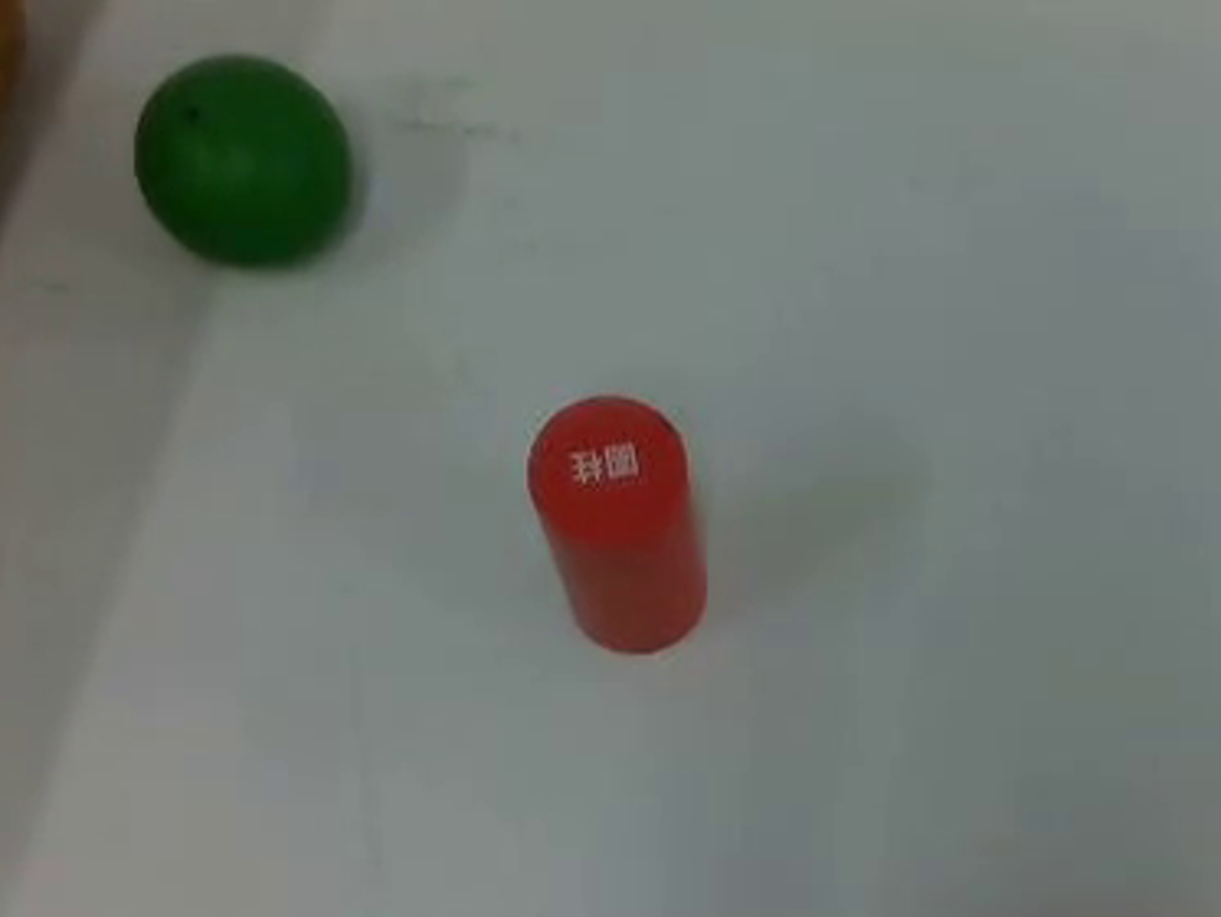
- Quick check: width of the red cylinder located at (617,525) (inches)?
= 1.0
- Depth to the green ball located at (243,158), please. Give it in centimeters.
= 41.8
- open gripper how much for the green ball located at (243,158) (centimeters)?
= 4.5
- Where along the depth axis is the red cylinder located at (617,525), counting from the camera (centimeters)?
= 35.7
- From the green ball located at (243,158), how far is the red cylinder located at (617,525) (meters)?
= 0.131
